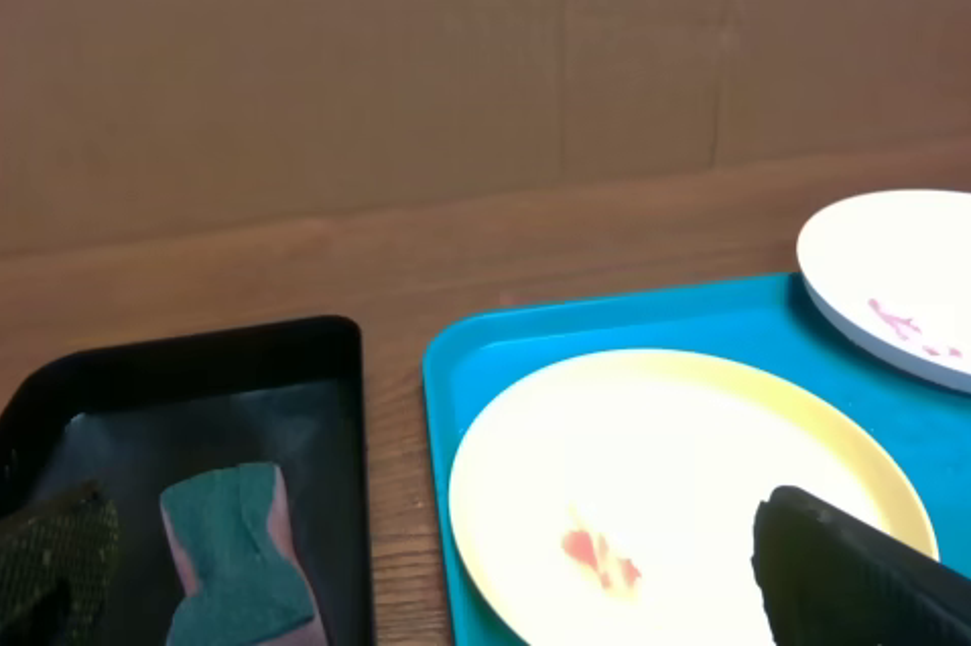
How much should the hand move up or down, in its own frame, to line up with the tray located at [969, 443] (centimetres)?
The up/down move of the end effector in its own frame that lines it up with the tray located at [969, 443] is 12.8 cm down.

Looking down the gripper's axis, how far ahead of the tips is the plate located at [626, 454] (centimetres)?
Around 17.8 cm forward.

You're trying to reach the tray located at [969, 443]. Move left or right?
Pretty sure it's right.

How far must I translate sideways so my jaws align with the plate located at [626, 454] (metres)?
0.091 m to the right to line up with the plate located at [626, 454].

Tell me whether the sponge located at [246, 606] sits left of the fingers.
yep

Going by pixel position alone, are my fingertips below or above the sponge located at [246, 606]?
The fingertips appear above the sponge located at [246, 606] in the image.

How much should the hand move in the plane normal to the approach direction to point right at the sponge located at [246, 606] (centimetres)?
The sideways and vertical offset from the gripper's axis to the sponge located at [246, 606] is 6.9 cm to the left and 14.0 cm down.

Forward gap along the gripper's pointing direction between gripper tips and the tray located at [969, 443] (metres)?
Around 0.168 m forward.

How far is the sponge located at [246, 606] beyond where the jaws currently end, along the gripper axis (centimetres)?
9.2 cm ahead.

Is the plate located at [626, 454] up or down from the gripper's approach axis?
To aim directly at the plate located at [626, 454], the end effector must shift, in its own frame, down.

